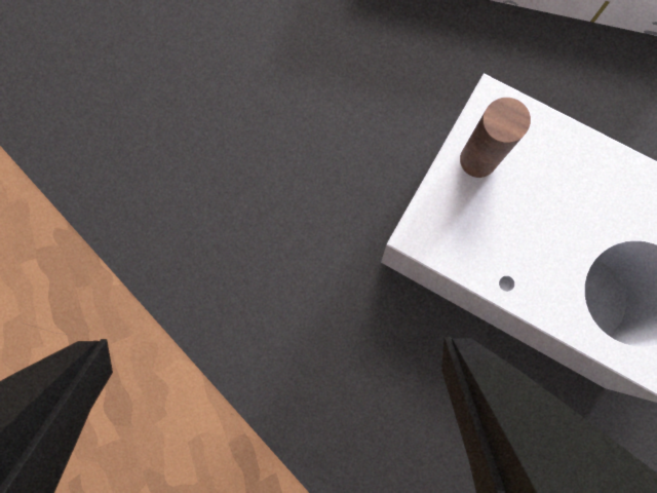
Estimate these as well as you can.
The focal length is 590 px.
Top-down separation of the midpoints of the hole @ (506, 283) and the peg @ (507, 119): 3.9 cm
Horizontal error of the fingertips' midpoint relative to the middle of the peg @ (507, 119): 7.5 cm
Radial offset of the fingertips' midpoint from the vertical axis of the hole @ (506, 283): 6.0 cm
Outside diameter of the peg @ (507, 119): 1.2 cm
